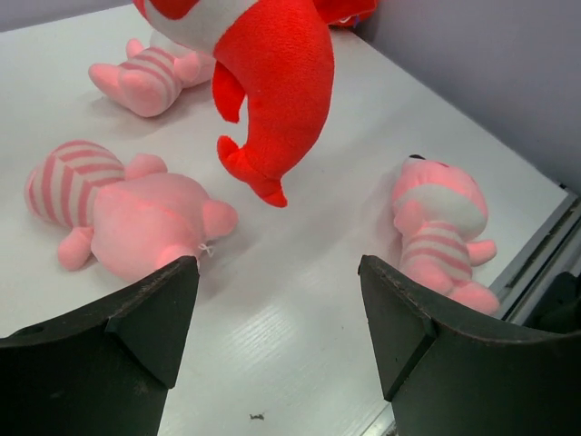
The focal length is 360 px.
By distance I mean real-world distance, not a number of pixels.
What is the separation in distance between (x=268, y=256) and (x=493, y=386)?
0.337 m

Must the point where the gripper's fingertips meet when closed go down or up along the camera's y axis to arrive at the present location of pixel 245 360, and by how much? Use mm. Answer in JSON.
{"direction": "down", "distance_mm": 110}

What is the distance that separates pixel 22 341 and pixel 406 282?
0.314ft

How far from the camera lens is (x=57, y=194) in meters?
0.319

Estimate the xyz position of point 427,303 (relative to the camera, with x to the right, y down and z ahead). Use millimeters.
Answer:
(34, 21, 91)

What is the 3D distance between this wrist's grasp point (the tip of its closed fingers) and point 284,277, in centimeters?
23.2

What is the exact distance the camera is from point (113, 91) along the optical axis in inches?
17.02

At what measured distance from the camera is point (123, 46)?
53.7cm

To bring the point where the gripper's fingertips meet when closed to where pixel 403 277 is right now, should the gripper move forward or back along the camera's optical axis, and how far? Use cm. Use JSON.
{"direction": "back", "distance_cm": 3.5}

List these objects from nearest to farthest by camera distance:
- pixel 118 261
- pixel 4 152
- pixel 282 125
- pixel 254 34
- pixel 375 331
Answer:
pixel 375 331 < pixel 254 34 < pixel 282 125 < pixel 118 261 < pixel 4 152

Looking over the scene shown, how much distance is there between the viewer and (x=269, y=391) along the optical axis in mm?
316

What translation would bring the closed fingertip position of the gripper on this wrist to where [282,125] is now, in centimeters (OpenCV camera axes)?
(0.0, -7.6, 6.8)

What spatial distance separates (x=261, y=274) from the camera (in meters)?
0.375

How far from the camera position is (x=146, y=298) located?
3.86 inches

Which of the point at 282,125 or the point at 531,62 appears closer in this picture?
the point at 282,125

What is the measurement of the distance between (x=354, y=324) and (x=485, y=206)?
7.49 inches

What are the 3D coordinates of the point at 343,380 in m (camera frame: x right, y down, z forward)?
(0.047, 0.147, 0.331)

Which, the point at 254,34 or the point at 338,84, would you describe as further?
the point at 338,84

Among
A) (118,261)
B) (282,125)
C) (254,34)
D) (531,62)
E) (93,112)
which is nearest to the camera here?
(254,34)

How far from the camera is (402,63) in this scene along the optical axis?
0.665 m

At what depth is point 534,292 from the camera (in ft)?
1.366

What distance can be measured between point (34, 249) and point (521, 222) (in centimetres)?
57.9

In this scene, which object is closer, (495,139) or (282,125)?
(282,125)

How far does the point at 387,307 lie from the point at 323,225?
311mm

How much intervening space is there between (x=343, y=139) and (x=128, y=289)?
0.440 meters

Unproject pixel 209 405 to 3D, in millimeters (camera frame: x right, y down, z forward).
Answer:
(-72, 157, 303)

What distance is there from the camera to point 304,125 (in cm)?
21.8
